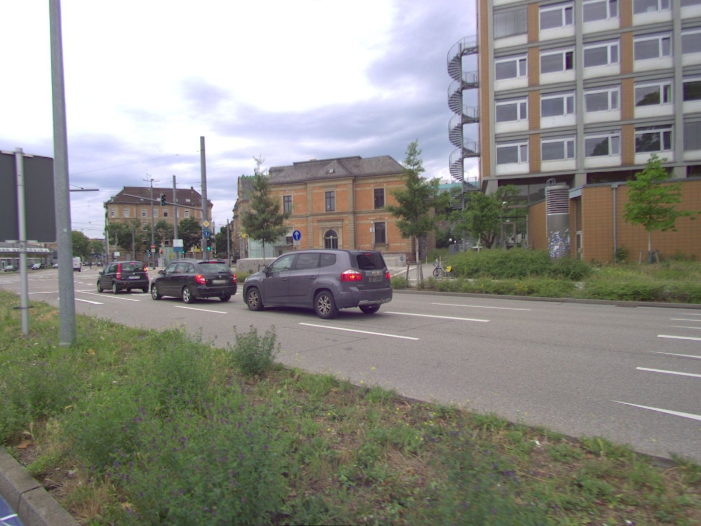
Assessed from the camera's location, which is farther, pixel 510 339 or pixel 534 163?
pixel 534 163

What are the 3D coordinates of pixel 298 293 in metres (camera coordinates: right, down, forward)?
(-1.28, 0.71, 10.67)

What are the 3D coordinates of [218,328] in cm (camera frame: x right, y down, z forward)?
(-283, 135, 920)

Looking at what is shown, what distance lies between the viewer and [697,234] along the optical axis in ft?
82.8

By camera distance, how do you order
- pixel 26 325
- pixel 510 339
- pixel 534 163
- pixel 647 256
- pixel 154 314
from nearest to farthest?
1. pixel 510 339
2. pixel 26 325
3. pixel 154 314
4. pixel 647 256
5. pixel 534 163

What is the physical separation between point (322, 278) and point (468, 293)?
28.1ft

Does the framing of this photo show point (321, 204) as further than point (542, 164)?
Yes

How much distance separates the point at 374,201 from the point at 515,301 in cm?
4024

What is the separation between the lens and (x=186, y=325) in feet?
32.0

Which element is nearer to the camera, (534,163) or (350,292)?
(350,292)

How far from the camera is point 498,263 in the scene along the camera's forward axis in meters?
22.6

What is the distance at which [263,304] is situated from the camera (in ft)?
38.0

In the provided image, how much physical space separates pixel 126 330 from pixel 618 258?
2665cm

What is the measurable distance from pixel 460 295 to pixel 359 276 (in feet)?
27.6

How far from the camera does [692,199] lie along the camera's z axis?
2530 centimetres

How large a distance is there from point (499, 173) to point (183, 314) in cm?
3402

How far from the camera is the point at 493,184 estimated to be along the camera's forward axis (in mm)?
39320

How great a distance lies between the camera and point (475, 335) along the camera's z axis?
816cm

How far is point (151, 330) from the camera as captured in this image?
29.2ft

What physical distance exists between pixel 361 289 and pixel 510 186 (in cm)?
3468

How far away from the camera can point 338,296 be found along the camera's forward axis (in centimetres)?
980

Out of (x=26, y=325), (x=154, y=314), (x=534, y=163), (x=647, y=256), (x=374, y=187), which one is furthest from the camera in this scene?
(x=374, y=187)

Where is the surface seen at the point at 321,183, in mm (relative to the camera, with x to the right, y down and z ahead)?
(-3684, -9810, 54930)
